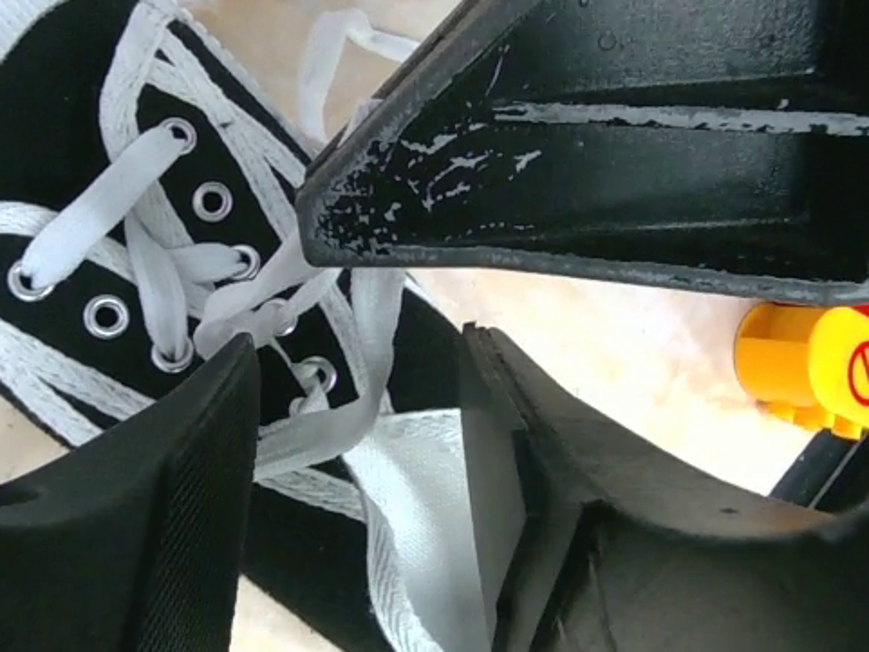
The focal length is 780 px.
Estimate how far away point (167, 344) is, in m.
0.150
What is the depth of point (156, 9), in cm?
17.2
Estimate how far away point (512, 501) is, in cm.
10.2
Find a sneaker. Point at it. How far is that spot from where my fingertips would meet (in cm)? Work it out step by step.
Where the fingertips would meet: pixel (368, 349), depth ~ 14.9 cm
Sneaker: pixel (18, 147), depth ~ 15.6 cm
Ahead = object depth - fingertip depth = 15.6 - 14.9 = 0.7 cm
Right of the fingertips ~ -7.0 cm
Down from the fingertips ~ -3.9 cm
Total distance = sqrt(ahead**2 + right**2 + down**2) = sqrt(0.7**2 + (-7.0)**2 + (-3.9)**2) = 8.0 cm
